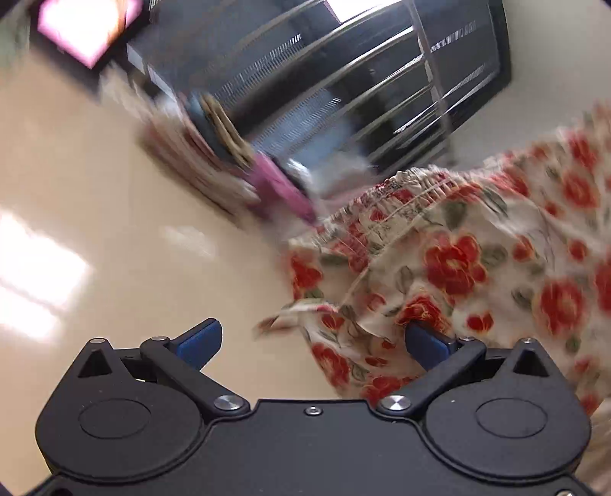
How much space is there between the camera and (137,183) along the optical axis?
30.5cm

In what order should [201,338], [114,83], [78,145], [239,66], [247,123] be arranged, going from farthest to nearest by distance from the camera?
[247,123], [239,66], [114,83], [78,145], [201,338]

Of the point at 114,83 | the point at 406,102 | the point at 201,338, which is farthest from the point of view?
the point at 406,102

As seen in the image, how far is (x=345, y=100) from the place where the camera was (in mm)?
906

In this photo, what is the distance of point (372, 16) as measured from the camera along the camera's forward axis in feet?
2.25

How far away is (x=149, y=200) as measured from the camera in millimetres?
307

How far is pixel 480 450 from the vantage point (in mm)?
38

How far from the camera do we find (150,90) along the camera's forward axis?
579mm

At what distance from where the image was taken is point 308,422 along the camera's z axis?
5.4 cm

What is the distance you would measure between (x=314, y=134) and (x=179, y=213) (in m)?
0.68

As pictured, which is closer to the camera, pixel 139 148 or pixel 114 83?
pixel 139 148

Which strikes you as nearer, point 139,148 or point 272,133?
point 139,148

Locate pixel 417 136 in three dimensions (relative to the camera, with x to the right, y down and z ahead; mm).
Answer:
(481, -527, 1184)

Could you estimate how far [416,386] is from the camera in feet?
0.22

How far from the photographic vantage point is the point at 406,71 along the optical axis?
0.89 meters

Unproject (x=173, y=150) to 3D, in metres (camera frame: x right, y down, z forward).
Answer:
(-0.245, -0.176, 0.435)

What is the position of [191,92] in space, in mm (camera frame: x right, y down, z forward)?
(-331, -428, 637)

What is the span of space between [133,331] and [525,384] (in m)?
0.21

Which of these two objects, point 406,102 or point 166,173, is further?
point 406,102

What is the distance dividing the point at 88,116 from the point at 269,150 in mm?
699

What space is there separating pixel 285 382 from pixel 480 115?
1.66 m

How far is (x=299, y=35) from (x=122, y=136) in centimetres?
63.8

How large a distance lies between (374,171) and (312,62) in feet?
1.85
